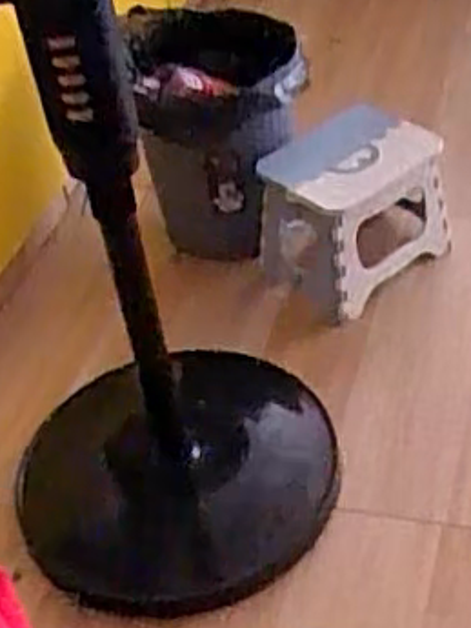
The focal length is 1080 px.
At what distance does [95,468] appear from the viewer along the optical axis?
145.3cm

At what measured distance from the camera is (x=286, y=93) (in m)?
1.372

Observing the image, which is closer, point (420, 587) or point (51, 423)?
point (420, 587)

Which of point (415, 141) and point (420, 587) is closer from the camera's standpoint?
point (420, 587)

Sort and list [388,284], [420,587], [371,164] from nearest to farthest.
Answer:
[420,587] < [371,164] < [388,284]

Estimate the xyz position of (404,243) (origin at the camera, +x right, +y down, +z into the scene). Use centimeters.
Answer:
(23.9, -10.0, 150.8)

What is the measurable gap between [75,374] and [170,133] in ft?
1.124

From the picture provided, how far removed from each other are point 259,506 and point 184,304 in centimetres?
30.9

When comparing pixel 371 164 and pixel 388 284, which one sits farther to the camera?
pixel 388 284

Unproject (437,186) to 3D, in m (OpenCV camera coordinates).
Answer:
(0.277, -0.175, 1.464)

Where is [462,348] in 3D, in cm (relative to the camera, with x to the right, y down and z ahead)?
(32.3, 4.9, 150.7)

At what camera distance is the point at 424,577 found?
3.952 ft

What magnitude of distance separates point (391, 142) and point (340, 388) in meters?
0.354

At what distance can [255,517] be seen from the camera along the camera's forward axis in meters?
1.483

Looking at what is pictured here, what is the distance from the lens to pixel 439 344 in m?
1.518

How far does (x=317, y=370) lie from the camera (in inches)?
59.82

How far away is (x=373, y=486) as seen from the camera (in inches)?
60.36

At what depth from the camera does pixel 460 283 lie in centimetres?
150.6

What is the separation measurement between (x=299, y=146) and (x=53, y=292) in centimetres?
38.2

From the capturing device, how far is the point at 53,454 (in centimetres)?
147.3

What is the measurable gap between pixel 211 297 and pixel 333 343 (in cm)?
19.0

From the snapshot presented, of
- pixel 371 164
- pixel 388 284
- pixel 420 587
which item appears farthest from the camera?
pixel 388 284

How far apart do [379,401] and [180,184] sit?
420mm
